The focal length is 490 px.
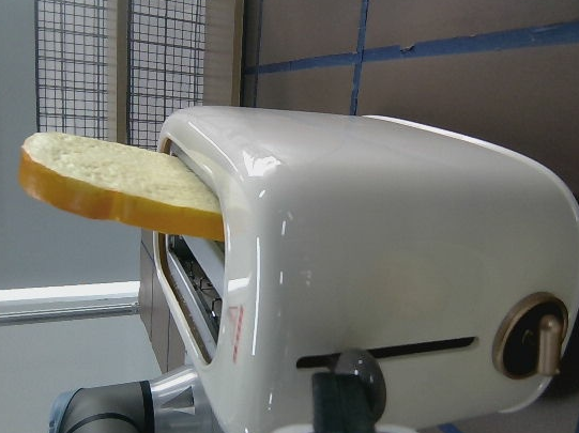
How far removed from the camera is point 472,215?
18.8 centimetres

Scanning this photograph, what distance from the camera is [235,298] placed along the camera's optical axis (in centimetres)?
18.0

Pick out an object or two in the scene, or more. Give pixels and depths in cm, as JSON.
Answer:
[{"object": "grey lever", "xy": [360, 373], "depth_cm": 15.5}]

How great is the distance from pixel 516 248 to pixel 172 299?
0.190 metres

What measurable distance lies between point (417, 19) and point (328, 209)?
0.741ft

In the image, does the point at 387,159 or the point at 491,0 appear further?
the point at 491,0

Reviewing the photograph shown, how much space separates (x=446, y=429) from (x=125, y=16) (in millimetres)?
543

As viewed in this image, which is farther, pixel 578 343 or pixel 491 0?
pixel 491 0

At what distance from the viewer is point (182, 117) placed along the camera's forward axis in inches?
10.91

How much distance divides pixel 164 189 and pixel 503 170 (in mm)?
150

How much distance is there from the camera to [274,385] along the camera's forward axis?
166 mm

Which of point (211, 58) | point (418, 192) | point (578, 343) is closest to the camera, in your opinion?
point (418, 192)

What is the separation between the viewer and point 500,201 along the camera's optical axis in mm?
197

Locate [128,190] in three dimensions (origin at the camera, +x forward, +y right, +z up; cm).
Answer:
(20.3, -6.5, 1.0)

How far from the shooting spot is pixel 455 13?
301mm

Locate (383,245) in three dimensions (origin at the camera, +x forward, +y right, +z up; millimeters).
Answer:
(169, 32, -10)

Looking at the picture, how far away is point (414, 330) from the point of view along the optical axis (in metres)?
0.177

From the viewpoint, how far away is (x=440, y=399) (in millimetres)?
195
